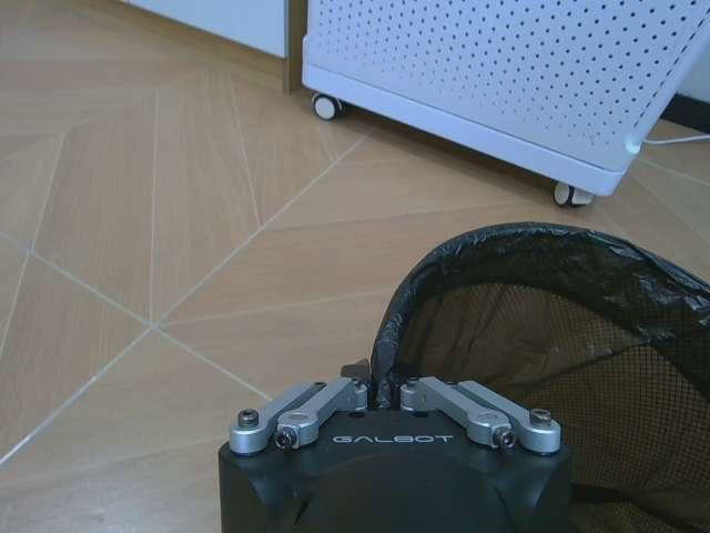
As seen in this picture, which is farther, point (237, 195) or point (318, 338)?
point (237, 195)

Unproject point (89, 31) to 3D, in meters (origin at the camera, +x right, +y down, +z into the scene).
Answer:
(-0.601, -0.542, 0.970)

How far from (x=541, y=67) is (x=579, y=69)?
0.048 m

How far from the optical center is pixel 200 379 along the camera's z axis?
0.455 metres

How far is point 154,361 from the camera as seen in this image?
0.462 metres

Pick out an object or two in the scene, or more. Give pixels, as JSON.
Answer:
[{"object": "trash bin", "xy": [555, 322]}]

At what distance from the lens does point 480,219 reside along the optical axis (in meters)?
0.692

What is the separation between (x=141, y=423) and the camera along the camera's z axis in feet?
1.371

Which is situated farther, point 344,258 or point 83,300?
point 344,258

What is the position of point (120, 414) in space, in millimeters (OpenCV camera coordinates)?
(-230, 137, 420)

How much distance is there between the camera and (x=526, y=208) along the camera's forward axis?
723 millimetres

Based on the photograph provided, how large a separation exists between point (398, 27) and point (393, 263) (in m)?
0.363

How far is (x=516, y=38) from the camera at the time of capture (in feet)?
1.926

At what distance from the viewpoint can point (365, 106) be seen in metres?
0.763

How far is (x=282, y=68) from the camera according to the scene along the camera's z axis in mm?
864

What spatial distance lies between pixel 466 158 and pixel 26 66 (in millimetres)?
867

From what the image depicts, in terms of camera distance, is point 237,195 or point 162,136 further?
point 162,136

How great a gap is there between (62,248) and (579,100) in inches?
28.04
